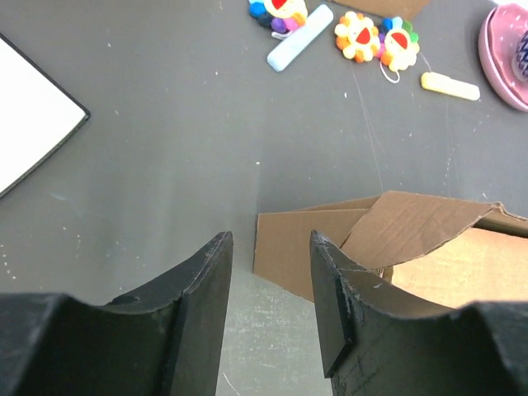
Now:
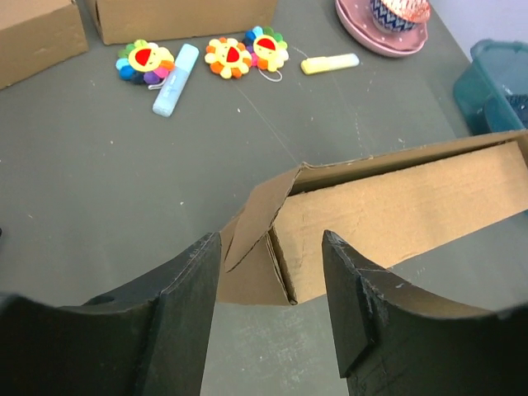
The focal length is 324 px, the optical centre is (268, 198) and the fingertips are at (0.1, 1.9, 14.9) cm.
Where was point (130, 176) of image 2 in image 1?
[221, 115]
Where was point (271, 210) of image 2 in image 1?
[429, 234]
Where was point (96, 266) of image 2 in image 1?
[158, 188]
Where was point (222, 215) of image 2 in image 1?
[291, 194]
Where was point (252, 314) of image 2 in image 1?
[280, 300]
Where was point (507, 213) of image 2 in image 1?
out of view
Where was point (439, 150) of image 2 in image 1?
out of view
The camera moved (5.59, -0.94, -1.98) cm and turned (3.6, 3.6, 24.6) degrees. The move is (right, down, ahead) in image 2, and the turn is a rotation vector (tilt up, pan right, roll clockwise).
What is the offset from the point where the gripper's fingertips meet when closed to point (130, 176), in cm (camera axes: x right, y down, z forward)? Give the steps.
In image 1: (221, 115)
Lens distortion: small
Without the rotation = (221, 115) rotated by (-3.6, -3.6, -24.6) degrees = (175, 166)
Parallax in x = 175 − 130 = 45 px
Pixels from centre = 175 − 268 = -93 px
Depth = (focal length × move right − pixels from centre × move ahead) ÷ parallax = (324 × 5.59 − (-93) × (-1.98)) ÷ 45 = (1811.16 − 184.14) ÷ 45 = 1627.02 ÷ 45 = 36.2 cm
Right of the camera = (x − centre x) × depth ÷ focal length = (130 − 268) × 36.2 ÷ 324 = -15.4 cm
Down from the camera = (y − centre y) × depth ÷ focal length = (176 − 198) × 36.2 ÷ 324 = -2.5 cm
From the fingertips = (right, down, depth) − fingertips = (-15.4, -2.5, 36.2) − (0.1, 1.9, 14.9) = (-15.5, -4.4, 21.3) cm
Between the fingers? no
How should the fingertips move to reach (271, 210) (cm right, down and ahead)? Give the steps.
In image 1: (429, 234)
Lens distortion: small
Without the rotation = (429, 234) rotated by (-3.6, -3.6, -24.6) degrees = (410, 188)
Parallax in x = 410 − 271 = 139 px
Pixels from centre = 410 − 268 = 142 px
Depth = (focal length × move right − pixels from centre × move ahead) ÷ parallax = (324 × 5.59 − 142 × (-1.98)) ÷ 139 = (1811.16 − (-281.16)) ÷ 139 = 2092.32 ÷ 139 = 15.1 cm
Right of the camera = (x − centre x) × depth ÷ focal length = (271 − 268) × 15.1 ÷ 324 = 0.1 cm
Down from the camera = (y − centre y) × depth ÷ focal length = (210 − 198) × 15.1 ÷ 324 = 0.6 cm
From the fingertips = (right, down, depth) − fingertips = (0.1, 0.6, 15.1) − (0.1, 1.9, 14.9) = (0.0, -1.3, 0.2) cm
Between the fingers? maybe
